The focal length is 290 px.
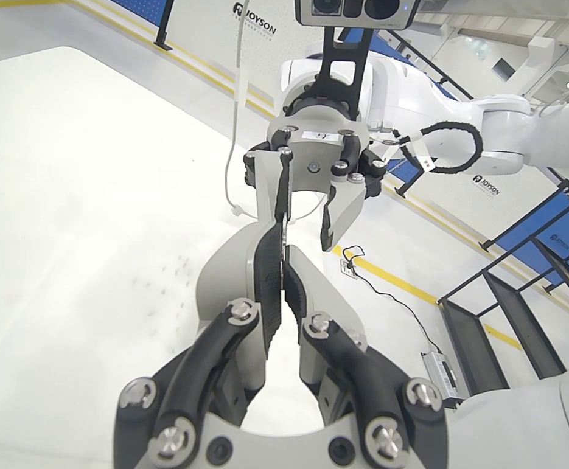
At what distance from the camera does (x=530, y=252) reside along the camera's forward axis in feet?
12.078

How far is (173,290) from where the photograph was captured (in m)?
0.314

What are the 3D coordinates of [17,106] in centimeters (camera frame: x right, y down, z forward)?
(-35.2, -17.0, 37.0)

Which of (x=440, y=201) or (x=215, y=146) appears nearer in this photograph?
(x=215, y=146)

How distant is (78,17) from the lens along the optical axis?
88.90 inches

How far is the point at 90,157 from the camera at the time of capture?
38.2 centimetres

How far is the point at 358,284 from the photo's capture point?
1735 mm

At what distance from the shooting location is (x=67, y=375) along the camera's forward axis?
21.3cm

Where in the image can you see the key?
(285,230)

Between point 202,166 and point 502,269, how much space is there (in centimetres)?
414.7

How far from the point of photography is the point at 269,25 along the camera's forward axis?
8.446 ft

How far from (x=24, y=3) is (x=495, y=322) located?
4.499 metres

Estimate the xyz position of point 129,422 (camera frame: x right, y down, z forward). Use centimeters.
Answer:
(-3.8, 4.6, 6.7)

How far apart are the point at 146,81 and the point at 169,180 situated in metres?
2.146

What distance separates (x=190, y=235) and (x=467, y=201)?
3906 millimetres

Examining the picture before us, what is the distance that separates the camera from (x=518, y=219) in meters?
3.468

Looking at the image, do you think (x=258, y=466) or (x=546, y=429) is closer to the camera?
(x=258, y=466)
